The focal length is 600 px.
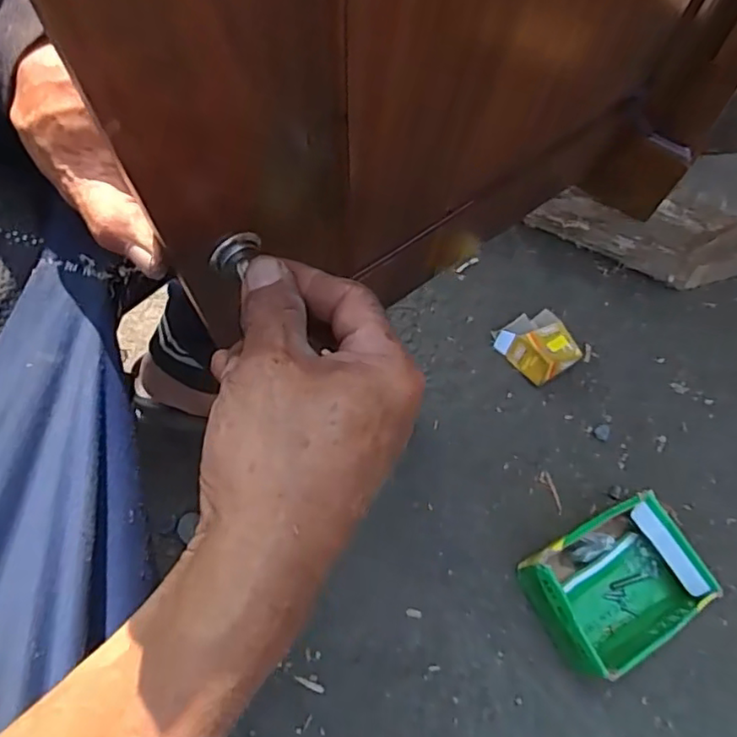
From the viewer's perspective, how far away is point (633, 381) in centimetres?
65.3

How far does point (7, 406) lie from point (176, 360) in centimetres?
23.4

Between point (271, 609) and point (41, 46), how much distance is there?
9.71 inches

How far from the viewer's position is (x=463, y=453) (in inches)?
24.17

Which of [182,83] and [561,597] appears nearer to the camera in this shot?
[182,83]

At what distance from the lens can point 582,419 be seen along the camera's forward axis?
2.067 ft

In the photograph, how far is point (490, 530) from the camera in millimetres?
583

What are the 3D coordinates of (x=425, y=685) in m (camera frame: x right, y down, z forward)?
(0.049, 0.271, 0.533)

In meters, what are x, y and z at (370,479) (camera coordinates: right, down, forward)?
(0.001, 0.036, 0.199)

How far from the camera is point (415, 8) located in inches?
8.96

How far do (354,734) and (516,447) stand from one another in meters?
0.293

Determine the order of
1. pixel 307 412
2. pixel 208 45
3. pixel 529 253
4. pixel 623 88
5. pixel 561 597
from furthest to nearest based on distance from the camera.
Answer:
pixel 529 253 → pixel 561 597 → pixel 623 88 → pixel 307 412 → pixel 208 45

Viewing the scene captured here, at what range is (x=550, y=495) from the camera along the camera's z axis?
599 millimetres

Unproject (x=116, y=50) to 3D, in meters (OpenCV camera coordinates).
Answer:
(-0.064, -0.081, 0.149)

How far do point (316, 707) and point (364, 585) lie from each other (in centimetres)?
10.4

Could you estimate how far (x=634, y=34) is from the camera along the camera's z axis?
340mm

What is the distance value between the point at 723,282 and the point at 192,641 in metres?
0.728

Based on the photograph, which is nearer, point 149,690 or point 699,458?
point 149,690

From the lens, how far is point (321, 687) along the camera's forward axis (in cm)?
53.6

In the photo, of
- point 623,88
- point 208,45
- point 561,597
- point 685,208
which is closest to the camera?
point 208,45

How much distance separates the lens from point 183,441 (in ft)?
1.935

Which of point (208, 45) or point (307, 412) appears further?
point (307, 412)

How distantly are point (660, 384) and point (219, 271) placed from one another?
55.2cm
